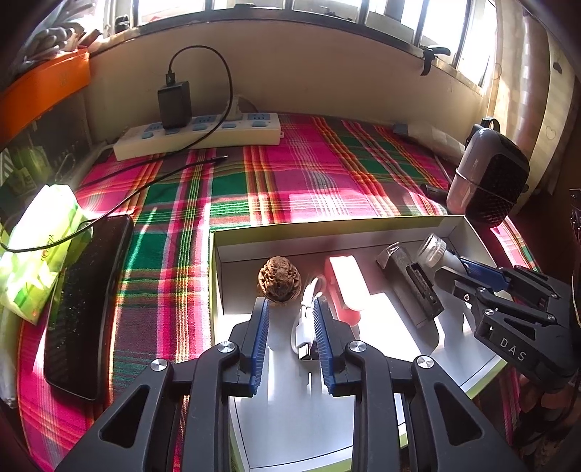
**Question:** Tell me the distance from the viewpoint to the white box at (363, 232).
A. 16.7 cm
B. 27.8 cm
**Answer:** A.

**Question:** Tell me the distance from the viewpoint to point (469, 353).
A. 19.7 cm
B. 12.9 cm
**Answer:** B.

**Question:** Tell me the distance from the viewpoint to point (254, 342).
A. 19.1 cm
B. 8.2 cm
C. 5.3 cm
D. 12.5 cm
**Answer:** B.

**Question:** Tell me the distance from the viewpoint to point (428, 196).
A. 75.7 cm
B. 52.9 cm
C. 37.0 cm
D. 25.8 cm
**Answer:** D.

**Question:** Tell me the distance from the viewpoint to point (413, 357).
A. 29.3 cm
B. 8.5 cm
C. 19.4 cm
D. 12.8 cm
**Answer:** D.

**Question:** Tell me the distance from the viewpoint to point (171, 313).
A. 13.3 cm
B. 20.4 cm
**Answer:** A.

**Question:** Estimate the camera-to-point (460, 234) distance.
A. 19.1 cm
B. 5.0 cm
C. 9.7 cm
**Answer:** A.

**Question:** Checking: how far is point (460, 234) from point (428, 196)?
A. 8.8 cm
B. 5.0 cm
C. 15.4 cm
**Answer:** A.

